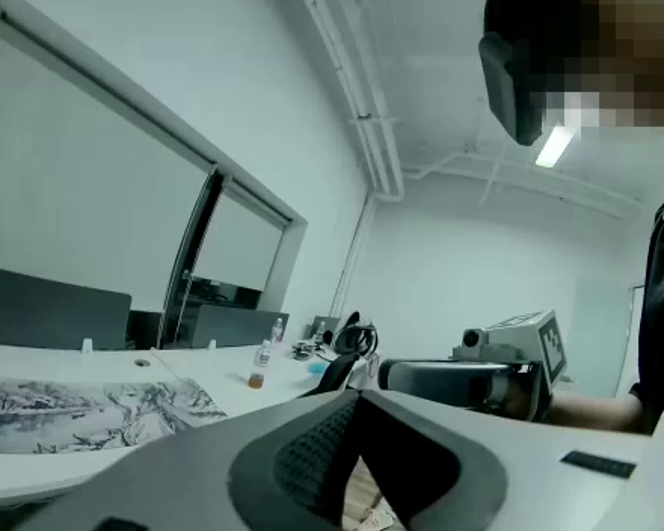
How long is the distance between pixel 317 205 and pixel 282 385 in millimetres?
1443

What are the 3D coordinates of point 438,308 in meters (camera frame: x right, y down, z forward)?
(1.289, 0.518, 2.550)

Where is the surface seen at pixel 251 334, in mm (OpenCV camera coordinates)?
(-531, 441, 1419)

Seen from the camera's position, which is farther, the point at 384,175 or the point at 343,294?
the point at 343,294

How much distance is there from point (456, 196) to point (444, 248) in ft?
2.565

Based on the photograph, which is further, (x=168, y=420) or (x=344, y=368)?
(x=344, y=368)

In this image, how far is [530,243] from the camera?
2303mm

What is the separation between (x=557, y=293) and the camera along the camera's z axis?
2039 millimetres

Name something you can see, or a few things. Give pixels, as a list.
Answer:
- desk mat (70,415)
- white worktop (26,355)

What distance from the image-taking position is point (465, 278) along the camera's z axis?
2.513 meters

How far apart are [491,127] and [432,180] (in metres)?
1.073

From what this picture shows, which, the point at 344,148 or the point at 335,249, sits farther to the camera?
the point at 335,249

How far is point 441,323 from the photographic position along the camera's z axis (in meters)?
2.494

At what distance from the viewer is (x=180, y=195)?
1052 mm

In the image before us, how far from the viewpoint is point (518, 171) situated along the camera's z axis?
7.924 feet

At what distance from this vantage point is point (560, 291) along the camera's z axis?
79.74 inches

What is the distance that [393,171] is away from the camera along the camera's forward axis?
2426 mm

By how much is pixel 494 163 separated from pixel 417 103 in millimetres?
1357
